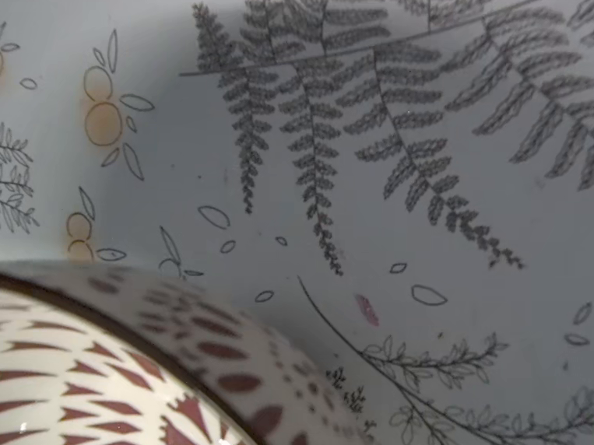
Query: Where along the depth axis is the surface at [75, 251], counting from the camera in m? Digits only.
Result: 0.169
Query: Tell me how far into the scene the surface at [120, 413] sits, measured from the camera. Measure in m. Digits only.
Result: 0.134
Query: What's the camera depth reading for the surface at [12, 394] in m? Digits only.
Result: 0.123
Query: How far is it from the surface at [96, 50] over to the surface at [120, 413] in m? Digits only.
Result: 0.091
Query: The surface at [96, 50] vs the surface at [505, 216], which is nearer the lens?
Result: surface at [505, 216]
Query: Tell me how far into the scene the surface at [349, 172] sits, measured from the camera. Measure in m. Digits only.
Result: 0.126
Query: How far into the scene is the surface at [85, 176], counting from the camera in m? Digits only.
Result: 0.164
